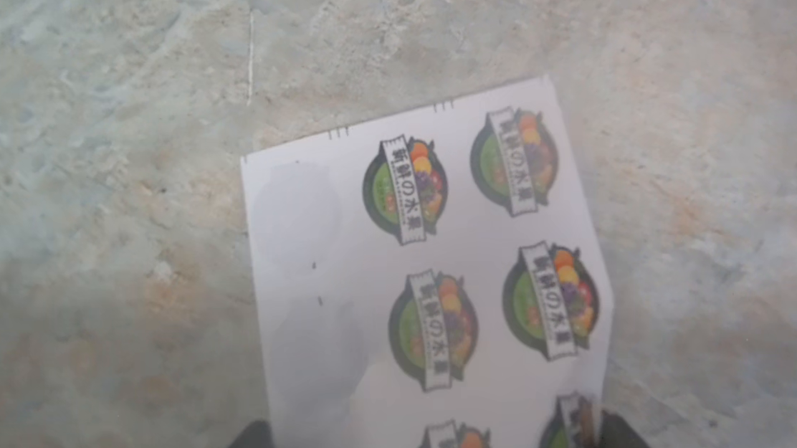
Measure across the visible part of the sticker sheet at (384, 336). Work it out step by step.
True size ~ 7.2 cm
Endpoints: (262, 346), (610, 320)
Apparent size = sqrt((610 - 262)**2 + (346 - 320)**2) = 349 px
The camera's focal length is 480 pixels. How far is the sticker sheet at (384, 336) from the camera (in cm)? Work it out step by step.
Distance = focal length * true size / apparent size = 480 * 7.2 / 349 = 9.9 cm
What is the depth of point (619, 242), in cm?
10.3
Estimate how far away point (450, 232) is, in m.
0.103
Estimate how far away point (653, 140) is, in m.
0.109
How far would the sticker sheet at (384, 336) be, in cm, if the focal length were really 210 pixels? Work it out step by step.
Distance = focal length * true size / apparent size = 210 * 7.2 / 349 = 4.3 cm
